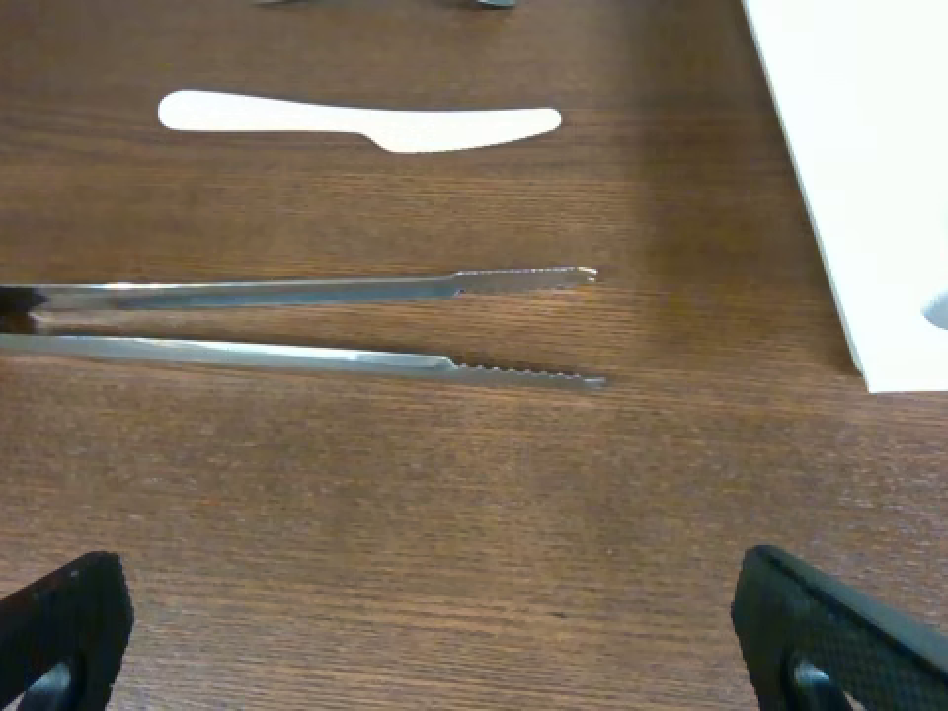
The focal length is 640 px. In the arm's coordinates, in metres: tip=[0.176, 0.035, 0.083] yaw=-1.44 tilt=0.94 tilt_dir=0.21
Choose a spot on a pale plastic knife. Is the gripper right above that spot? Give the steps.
Pale plastic knife: at (409, 131)
Spot straight below the gripper: (465, 633)
Gap right in the image: about -0.022 m
Gap up in the image: about 0.193 m
Image right, in the arm's axes = (cos(yaw), sin(yaw)) = (cos(-1.44), sin(-1.44)) = (0.130, -0.991)
Image up, in the arm's axes = (-sin(yaw), cos(yaw)) = (0.991, 0.130)
Move = gap right * image right + gap up * image up = -0.022 * (0.130, -0.991) + 0.193 * (0.991, 0.130) = (0.188, 0.047) m
New position = tip + move = (0.176, 0.035) + (0.188, 0.047) = (0.364, 0.082) m
Length of the move = sqrt(0.188^2 + 0.047^2) = 0.194 m
Lined up (within 0.02 m)? 0.194 >= 0.02, so no
